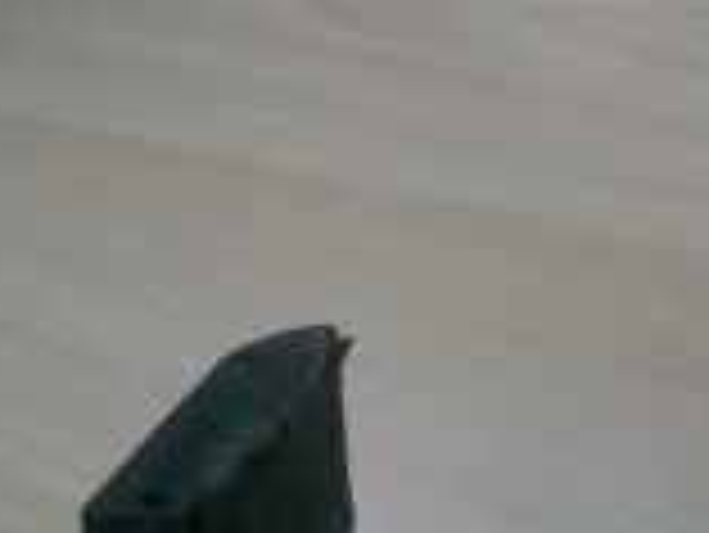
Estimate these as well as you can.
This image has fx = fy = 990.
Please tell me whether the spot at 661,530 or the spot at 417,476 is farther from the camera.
the spot at 417,476
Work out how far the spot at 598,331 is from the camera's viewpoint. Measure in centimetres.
approximately 16.0 centimetres
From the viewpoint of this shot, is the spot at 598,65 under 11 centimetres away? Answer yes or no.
no
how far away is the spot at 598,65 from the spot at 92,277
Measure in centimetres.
approximately 11.6 centimetres
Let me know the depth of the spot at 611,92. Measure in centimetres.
approximately 20.5 centimetres
